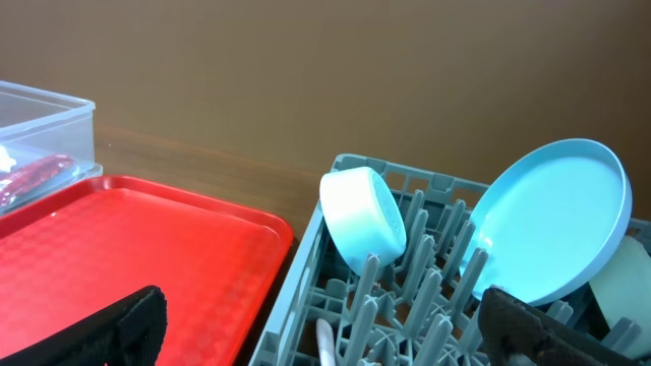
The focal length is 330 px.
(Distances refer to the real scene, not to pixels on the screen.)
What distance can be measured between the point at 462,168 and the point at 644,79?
0.283 metres

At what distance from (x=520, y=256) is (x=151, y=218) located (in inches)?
16.98

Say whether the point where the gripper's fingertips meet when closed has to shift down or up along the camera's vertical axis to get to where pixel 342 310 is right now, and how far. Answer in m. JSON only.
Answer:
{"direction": "down", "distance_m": 0.092}

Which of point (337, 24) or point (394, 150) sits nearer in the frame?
point (337, 24)

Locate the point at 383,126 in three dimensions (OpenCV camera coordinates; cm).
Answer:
(10.9, -9.8, 58.5)

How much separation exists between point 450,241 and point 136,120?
2.038 feet

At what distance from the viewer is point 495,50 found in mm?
508

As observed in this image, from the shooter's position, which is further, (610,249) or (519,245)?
(519,245)

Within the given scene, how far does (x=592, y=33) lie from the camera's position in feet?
1.568

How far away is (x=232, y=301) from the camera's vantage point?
1.057 ft

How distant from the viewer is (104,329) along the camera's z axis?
0.225 feet

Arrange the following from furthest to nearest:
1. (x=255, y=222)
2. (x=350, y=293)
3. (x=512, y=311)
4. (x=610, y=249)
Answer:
(x=255, y=222), (x=350, y=293), (x=610, y=249), (x=512, y=311)

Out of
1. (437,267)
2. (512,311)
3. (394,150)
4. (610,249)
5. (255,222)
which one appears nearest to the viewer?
(512,311)

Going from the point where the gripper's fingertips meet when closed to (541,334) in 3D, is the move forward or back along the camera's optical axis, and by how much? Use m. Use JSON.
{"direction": "back", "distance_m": 0.026}

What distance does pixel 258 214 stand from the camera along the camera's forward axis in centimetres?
44.7

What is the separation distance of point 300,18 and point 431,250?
42.2 cm

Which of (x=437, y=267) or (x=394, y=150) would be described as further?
(x=394, y=150)

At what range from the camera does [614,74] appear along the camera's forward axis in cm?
49.5

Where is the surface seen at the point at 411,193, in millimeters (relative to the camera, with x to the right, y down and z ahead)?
(126, 17, 467)

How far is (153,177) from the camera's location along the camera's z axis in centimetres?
51.4

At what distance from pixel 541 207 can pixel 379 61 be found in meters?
0.327

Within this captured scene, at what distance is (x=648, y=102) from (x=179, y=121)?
79.3 centimetres

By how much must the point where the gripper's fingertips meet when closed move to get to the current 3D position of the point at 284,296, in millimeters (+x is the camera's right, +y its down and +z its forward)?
(-24, 38, 113)

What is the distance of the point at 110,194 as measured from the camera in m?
0.443

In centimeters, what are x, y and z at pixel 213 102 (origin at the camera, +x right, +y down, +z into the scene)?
(-20.5, -15.0, 61.9)

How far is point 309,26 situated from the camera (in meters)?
0.539

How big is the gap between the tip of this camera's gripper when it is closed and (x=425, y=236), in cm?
25.0
